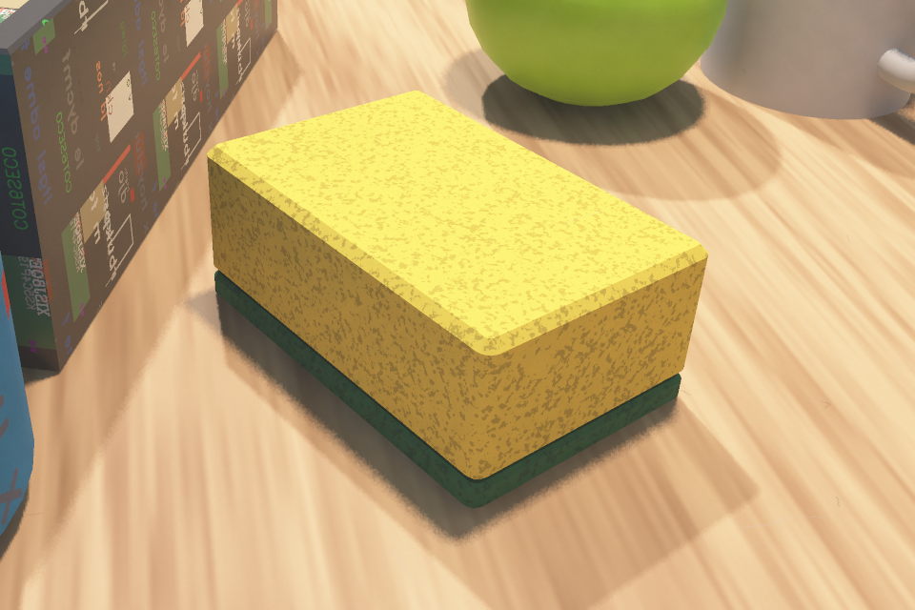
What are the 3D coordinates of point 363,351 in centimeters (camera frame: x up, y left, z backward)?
(-0.9, 1.8, -21.8)

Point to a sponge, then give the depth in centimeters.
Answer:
[453, 286], 20.2 centimeters

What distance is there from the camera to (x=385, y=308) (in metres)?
0.207

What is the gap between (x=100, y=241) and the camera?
0.249 m

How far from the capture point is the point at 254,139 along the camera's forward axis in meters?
0.245

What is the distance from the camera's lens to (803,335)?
0.264 m

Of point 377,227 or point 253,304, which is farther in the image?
point 253,304

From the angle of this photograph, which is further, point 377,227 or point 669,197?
point 669,197

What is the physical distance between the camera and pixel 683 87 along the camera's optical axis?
0.384 metres

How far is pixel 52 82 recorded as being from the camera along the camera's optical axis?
8.46 inches

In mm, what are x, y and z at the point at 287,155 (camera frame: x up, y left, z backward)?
(31, 36, -240)

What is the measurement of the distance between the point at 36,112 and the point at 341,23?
21.7 cm

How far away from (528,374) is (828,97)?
213 mm

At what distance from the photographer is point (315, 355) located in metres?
0.235

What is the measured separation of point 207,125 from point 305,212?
11.6 centimetres

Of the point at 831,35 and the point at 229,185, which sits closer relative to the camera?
the point at 229,185

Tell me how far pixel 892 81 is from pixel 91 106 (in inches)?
9.66

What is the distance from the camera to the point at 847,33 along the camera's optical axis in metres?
0.354
